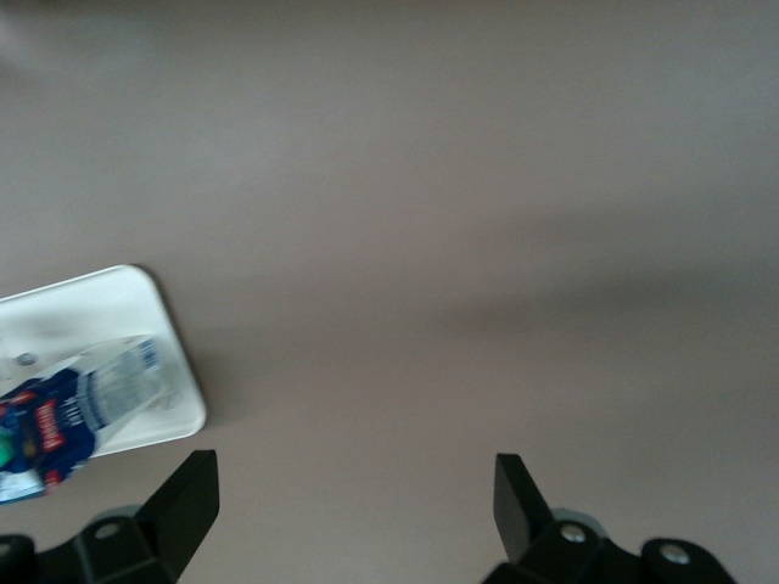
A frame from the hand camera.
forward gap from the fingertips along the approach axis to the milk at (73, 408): 25.1cm
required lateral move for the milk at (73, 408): left
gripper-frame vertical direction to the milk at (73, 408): down
